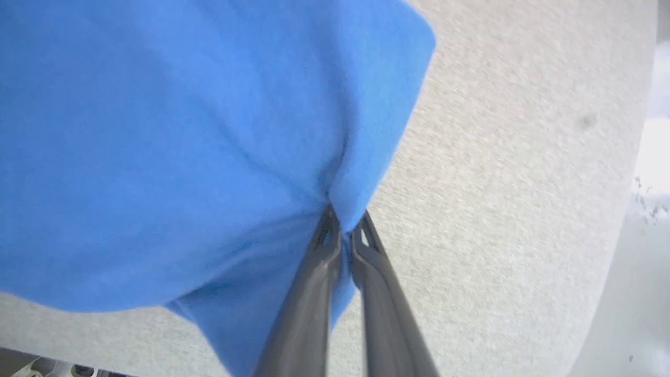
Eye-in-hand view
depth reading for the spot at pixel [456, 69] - 158 mm
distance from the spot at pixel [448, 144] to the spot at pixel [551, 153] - 88 mm
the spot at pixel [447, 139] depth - 165 mm
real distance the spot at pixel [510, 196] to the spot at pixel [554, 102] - 74 mm
